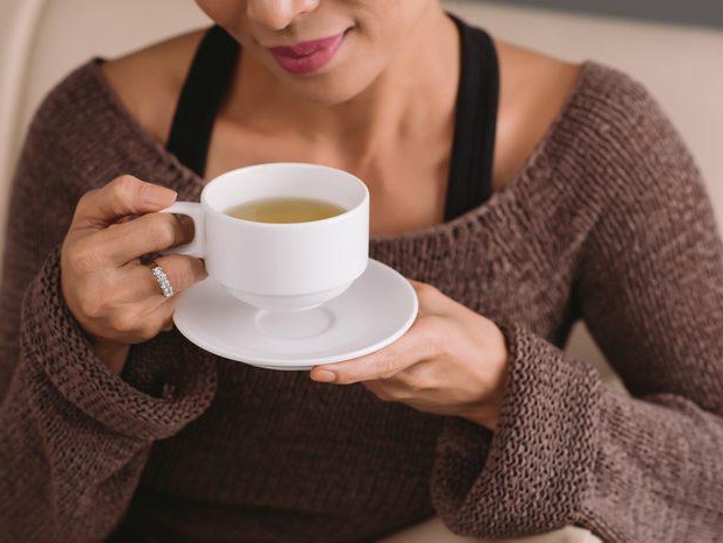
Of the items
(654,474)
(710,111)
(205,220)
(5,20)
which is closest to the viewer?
(205,220)

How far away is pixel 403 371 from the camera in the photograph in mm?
818

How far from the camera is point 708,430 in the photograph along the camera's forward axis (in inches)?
41.0

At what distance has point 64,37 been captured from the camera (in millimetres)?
1521

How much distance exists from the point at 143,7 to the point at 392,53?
719mm

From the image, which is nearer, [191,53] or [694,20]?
[191,53]

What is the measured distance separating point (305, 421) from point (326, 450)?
1.7 inches

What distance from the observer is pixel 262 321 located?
76cm

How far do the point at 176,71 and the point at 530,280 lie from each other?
0.47m

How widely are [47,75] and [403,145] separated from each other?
695mm

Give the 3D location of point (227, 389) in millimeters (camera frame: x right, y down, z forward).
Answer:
(-147, 130, 1073)

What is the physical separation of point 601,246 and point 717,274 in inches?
5.1

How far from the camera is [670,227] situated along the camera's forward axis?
1049mm

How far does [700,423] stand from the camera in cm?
104

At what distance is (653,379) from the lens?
1105 mm

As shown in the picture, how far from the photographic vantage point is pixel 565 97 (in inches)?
42.6

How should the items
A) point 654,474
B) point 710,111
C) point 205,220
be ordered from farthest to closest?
point 710,111 > point 654,474 > point 205,220

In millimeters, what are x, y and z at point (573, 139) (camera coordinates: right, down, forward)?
(225, -140, 1043)

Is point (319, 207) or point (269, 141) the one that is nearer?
point (319, 207)

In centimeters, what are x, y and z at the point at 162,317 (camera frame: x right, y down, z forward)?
(-17, 4, 81)

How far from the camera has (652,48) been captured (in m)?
1.32

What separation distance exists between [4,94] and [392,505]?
92 centimetres

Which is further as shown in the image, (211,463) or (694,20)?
(694,20)
